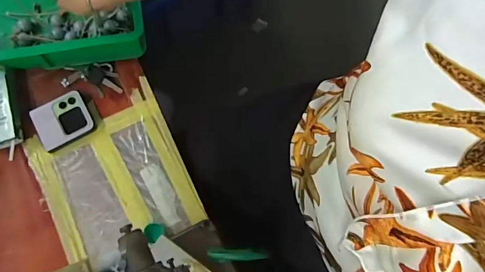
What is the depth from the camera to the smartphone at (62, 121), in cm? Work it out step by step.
Edges: (36, 134), (89, 107)
True size parallel to the image plane ≈ 9.6 cm
Apparent size = √((89 - 36)² + (134 - 107)²) = 59 px
Focal length ≈ 370 px
Depth = focal length · true size / apparent size = 370 · 9.6 / 59 = 60.2 cm
